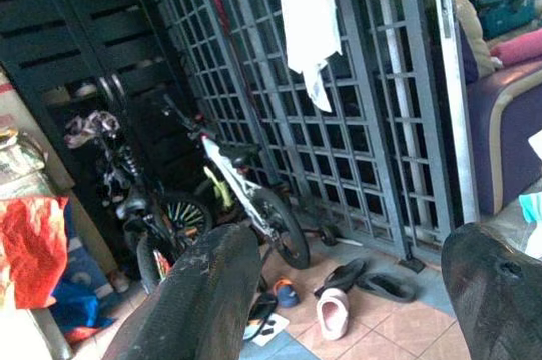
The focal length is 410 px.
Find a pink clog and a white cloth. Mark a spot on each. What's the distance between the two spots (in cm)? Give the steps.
Pink clog: pixel (333, 313), depth: about 131.7 cm
White cloth: pixel (308, 27), depth: about 121.9 cm
Difference in the image plane: about 88.4 cm
Depth difference = 131.7 - 121.9 = 9.8 cm
Distance = sqrt(difference in the image plane^2 + depth difference^2) = sqrt(88.4^2 + 9.8^2) = 88.9 cm
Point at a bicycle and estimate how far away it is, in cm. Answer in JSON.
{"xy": [239, 194], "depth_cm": 176.3}
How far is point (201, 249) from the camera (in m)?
0.080
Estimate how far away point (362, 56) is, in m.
1.175
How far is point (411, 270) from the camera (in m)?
1.409
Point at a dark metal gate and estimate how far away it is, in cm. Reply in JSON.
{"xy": [331, 111], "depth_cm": 145.0}
